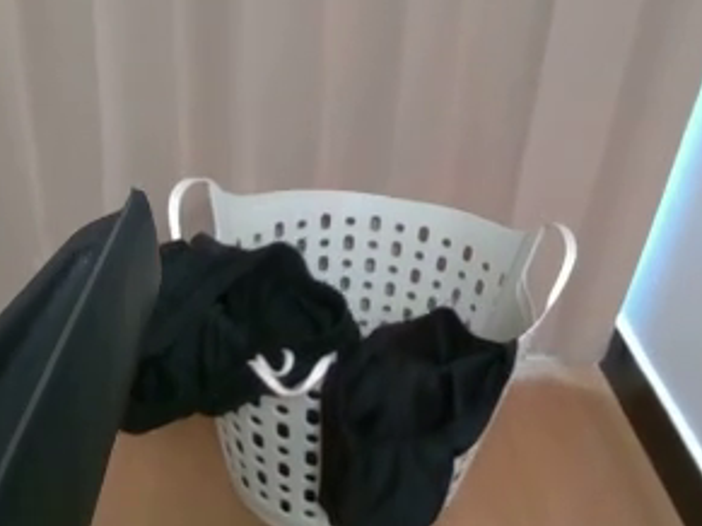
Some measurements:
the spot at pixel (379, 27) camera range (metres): 0.958
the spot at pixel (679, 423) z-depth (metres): 1.099
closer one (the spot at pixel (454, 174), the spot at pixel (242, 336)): spot at pixel (242, 336)
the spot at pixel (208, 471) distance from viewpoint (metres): 1.079
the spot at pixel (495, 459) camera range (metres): 1.144
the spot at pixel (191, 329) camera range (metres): 0.801
